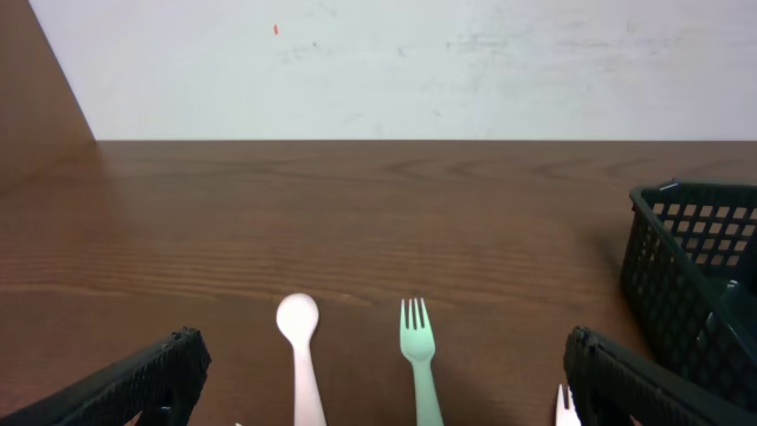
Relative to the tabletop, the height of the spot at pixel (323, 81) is 9.5 cm.
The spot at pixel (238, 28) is 16.9 cm above the tabletop.
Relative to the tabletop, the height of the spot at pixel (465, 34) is 15.6 cm.
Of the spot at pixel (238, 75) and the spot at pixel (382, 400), the spot at pixel (238, 75) is higher.
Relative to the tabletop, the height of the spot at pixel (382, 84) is 8.9 cm.
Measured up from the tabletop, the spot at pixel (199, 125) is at 2.7 cm.
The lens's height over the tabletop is 24.6 cm.
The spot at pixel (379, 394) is 0.0 cm above the tabletop.
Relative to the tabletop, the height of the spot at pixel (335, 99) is 6.8 cm.
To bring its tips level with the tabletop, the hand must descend 16.5 cm.
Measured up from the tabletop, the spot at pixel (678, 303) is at 5.1 cm.
